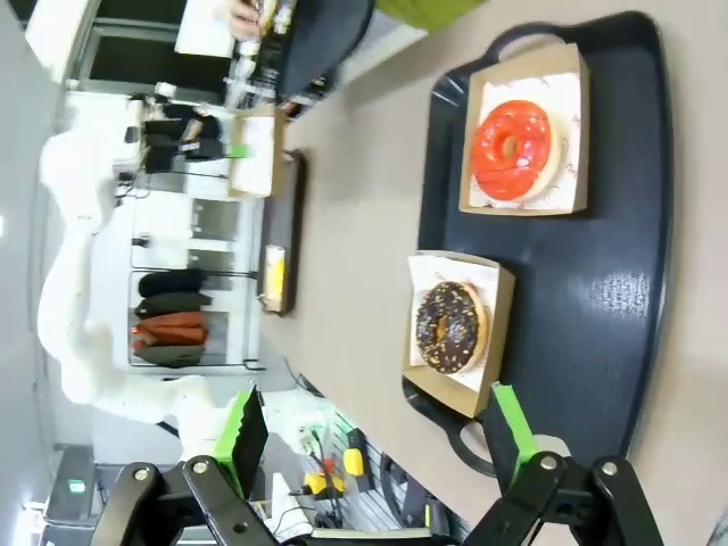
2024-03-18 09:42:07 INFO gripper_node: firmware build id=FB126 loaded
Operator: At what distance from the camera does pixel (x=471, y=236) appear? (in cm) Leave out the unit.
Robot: 42.2
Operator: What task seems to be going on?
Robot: A robot gripper seems to be handling boxed donuts on a tray.
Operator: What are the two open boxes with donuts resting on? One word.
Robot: Tray
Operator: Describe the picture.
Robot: A gripper with black and green fingers reaches toward a table where two donuts sit in open cardboard boxes on a black tray, with a white robot arm and hanging clothes in the background.
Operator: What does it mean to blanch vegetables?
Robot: Boil briefly, then cool in ice water.
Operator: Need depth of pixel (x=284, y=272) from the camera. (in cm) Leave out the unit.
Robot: 89.9
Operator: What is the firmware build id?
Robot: The firmware build id is FB126.
